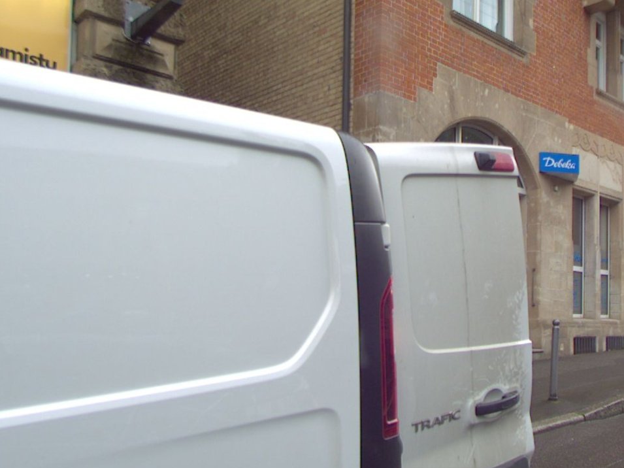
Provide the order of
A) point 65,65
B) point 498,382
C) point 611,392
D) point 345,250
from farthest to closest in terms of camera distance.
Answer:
point 498,382 > point 611,392 > point 345,250 > point 65,65

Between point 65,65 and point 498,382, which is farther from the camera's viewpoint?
point 498,382

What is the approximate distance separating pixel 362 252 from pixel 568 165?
10459mm

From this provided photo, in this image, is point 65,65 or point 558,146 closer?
point 65,65

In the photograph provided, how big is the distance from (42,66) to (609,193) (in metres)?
13.2

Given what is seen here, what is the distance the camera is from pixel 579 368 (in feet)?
30.7

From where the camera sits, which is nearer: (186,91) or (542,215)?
(186,91)

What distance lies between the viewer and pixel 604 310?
12322 mm

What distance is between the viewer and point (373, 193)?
196cm

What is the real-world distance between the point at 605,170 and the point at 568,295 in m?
2.84

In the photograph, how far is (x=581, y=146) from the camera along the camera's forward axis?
12052 millimetres

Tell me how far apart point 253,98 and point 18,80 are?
0.50 m

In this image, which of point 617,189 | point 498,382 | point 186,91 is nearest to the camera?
point 186,91

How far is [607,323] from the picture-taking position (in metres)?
12.3

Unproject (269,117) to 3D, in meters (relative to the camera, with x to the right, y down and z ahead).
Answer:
(-0.11, -0.30, 1.82)

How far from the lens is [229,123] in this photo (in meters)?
1.70

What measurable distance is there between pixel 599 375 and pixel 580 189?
185 inches

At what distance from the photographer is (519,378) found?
8.57m

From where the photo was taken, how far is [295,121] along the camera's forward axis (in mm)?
1580

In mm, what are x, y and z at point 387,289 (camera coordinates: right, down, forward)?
(225, 160, 1920)

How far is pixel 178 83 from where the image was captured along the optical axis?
4.90ft

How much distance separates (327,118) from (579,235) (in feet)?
39.8

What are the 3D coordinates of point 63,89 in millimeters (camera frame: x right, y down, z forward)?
(-528, -293, 1455)
